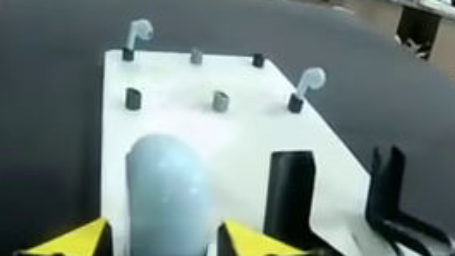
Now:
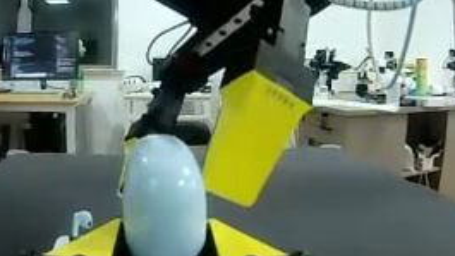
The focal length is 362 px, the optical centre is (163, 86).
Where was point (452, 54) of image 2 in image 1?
out of view
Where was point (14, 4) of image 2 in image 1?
out of view
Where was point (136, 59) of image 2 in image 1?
out of view
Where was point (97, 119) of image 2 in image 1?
out of view
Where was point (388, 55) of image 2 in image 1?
out of view
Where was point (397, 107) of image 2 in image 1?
out of view
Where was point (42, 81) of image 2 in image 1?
out of view
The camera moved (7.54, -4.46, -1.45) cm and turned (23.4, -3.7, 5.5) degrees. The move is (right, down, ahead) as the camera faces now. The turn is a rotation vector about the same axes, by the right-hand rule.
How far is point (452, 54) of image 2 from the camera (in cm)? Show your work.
Match in image 1: out of view, so can't triangulate
Depth ≈ 160.7 cm
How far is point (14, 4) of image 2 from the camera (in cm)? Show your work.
Match in image 1: out of view, so can't triangulate
Depth ≈ 281.3 cm
